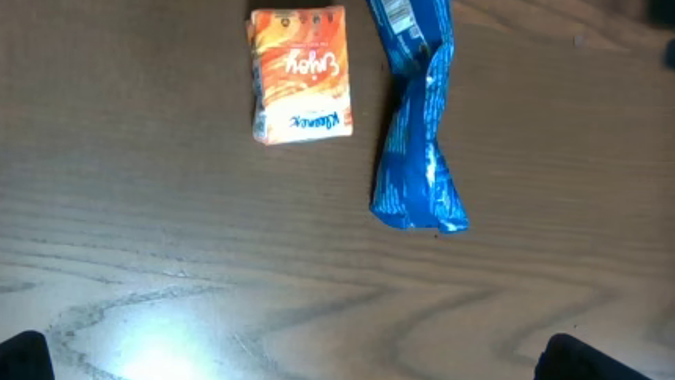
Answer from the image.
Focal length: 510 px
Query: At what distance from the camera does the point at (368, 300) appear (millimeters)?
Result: 344 mm
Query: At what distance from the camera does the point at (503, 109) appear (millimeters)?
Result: 360 mm
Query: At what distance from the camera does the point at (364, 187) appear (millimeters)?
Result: 333 mm
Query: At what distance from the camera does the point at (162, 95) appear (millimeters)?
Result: 283 mm
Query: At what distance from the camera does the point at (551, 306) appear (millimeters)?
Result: 395 mm
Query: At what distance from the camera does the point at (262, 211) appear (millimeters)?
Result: 312 mm
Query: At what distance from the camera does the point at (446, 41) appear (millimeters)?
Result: 287 mm
